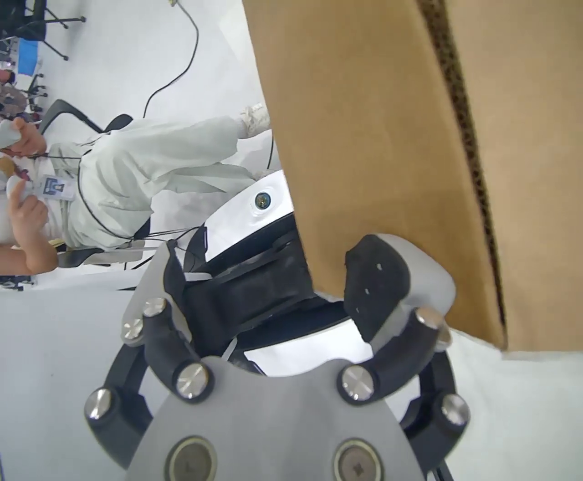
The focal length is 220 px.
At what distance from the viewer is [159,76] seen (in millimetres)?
1373

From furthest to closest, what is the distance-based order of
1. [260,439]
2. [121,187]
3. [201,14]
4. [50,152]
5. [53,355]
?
[201,14]
[50,152]
[121,187]
[53,355]
[260,439]

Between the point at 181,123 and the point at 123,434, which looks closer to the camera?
the point at 123,434

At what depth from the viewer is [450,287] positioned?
76 millimetres

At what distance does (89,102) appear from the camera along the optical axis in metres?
1.839

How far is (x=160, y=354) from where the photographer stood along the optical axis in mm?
66

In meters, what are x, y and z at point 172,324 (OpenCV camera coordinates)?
(-0.037, 0.031, 0.074)

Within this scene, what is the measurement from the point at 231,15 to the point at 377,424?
1.517 ft

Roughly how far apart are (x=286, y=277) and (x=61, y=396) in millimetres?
517

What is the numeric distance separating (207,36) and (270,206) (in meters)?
1.263

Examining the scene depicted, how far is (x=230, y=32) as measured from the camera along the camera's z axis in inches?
12.10

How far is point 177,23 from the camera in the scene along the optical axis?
1273 millimetres

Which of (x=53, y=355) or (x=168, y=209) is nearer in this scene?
(x=53, y=355)

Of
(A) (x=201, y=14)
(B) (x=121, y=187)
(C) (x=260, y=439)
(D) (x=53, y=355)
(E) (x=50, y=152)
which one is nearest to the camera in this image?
(C) (x=260, y=439)

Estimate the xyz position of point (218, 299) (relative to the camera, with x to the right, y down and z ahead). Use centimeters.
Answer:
(-17.5, 18.7, 61.0)

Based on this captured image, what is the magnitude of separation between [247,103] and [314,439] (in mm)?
1249

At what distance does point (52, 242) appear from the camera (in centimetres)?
67.5

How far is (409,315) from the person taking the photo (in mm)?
71

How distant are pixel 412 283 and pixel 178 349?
8.1 cm

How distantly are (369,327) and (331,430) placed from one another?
0.180 ft

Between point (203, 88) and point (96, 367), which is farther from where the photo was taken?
point (203, 88)

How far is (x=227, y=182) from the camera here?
73.0 centimetres

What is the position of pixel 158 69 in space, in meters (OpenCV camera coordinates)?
(-0.802, -1.086, 1.373)
